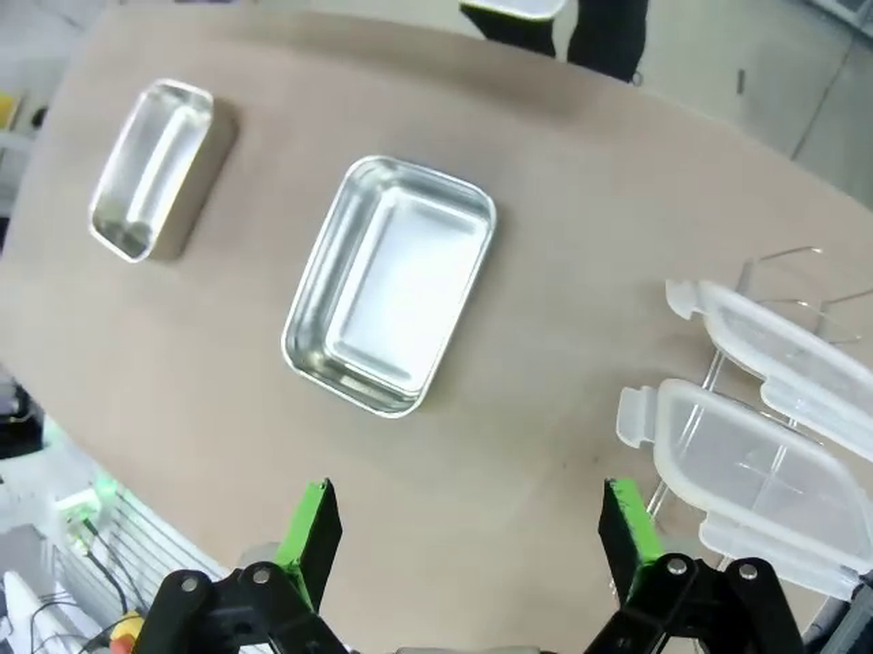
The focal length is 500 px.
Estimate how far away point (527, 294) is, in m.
0.391
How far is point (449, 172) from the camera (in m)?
0.406
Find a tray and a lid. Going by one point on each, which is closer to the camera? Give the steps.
Tray: pixel (401, 245), depth: about 41.5 cm
Lid: pixel (731, 462), depth: about 34.8 cm
Compare the depths: 34.8 < 41.5
Closer to the camera: lid
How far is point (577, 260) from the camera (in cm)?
38.1
